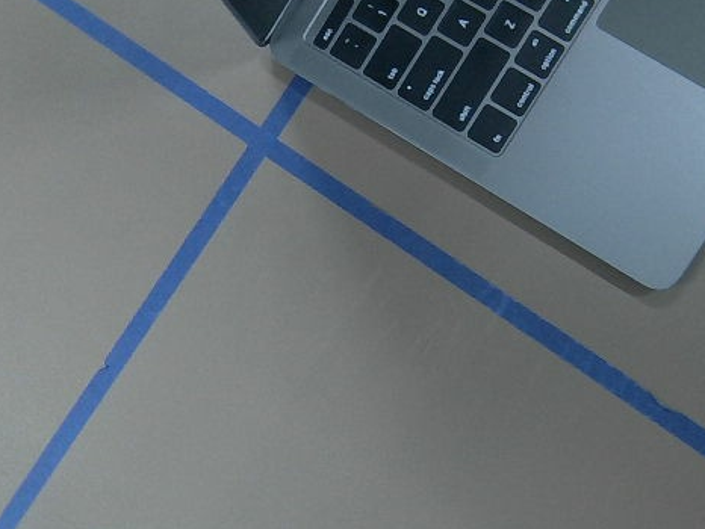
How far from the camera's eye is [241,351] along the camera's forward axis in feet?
1.091

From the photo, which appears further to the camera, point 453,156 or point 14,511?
point 14,511

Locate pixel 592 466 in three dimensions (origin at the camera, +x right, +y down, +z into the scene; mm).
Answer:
(105, 89, 302)

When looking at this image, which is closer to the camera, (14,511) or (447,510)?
(447,510)

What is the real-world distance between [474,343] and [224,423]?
123 mm

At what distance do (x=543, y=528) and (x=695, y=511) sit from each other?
2.54 inches

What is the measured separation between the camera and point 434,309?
31.8cm

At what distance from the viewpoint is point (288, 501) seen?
324 millimetres

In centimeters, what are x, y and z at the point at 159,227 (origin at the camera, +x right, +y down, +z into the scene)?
(-9.3, -1.8, 34.3)

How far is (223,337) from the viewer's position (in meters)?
0.334

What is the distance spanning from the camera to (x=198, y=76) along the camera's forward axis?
345mm

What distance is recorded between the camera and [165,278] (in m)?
0.341

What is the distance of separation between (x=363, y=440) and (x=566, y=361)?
98mm

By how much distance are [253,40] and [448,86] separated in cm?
9.2

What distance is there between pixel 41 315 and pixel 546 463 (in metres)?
0.251

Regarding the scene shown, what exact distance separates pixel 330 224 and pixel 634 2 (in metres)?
0.168

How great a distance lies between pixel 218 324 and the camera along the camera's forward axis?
33.5cm

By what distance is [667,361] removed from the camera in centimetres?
30.0

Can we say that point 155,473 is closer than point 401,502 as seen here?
No

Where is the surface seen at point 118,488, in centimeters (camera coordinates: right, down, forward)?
(-11.2, 10.8, 33.8)

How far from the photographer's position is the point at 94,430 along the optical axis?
34.2 centimetres
